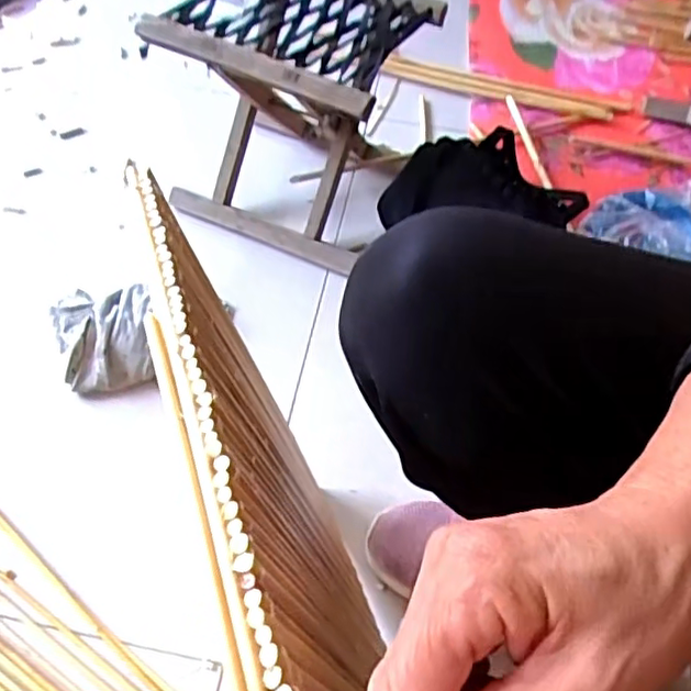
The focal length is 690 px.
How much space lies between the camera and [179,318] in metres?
0.322

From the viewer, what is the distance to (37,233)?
881 millimetres

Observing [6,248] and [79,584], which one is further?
[6,248]

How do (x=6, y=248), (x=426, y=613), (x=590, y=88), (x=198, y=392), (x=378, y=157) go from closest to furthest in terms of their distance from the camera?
(x=426, y=613)
(x=198, y=392)
(x=6, y=248)
(x=378, y=157)
(x=590, y=88)

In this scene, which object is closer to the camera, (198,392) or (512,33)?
(198,392)

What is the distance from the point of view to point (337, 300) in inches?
33.95

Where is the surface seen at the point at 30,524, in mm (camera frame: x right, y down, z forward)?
(-308, 175, 678)

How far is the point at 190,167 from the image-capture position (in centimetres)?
91.1

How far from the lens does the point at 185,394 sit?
296 millimetres

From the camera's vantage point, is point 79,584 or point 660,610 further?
point 79,584

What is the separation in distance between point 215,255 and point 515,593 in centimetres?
77.9

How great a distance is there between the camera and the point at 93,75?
1057 mm

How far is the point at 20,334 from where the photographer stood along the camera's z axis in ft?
2.628

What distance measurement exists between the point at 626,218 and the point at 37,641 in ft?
2.627

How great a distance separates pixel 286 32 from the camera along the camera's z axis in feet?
2.501

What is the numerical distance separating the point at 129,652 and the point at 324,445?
0.373m

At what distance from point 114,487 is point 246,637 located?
1.689ft

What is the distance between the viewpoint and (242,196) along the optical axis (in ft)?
3.676

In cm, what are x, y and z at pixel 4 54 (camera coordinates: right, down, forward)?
(-53.3, -45.6, 107.4)

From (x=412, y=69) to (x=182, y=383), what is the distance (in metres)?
0.940

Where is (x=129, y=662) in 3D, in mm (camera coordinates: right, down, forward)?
(-191, 280, 615)

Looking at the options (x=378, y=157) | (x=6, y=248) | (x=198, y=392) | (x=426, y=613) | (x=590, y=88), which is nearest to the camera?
(x=426, y=613)

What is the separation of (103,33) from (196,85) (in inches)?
10.44
